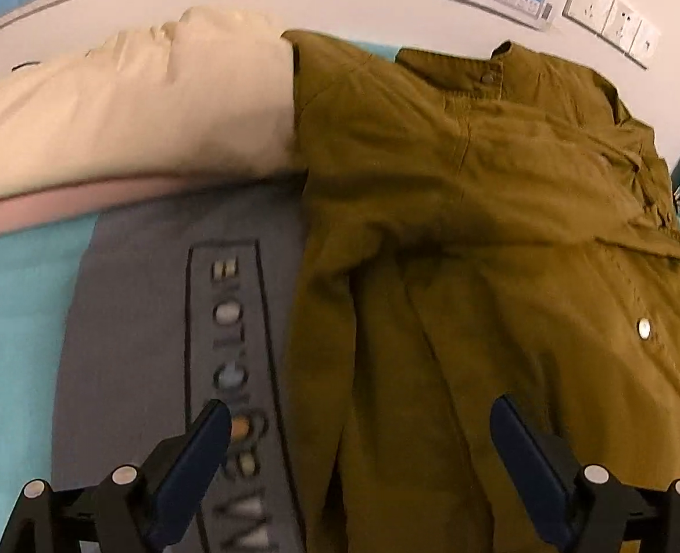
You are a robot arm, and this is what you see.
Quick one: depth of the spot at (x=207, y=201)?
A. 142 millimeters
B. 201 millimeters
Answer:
B
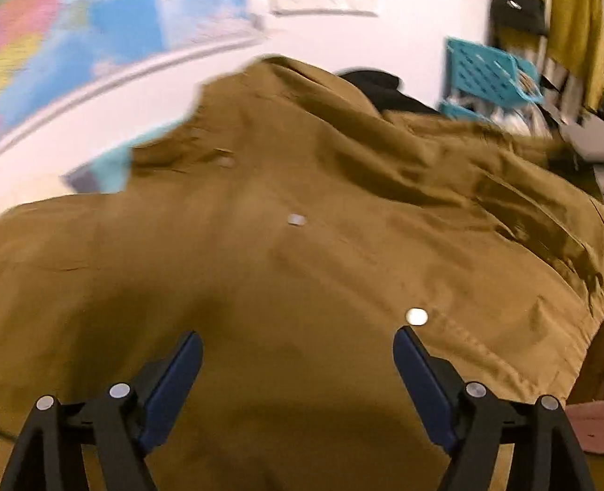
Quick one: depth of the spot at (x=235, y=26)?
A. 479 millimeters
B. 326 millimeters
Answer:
B
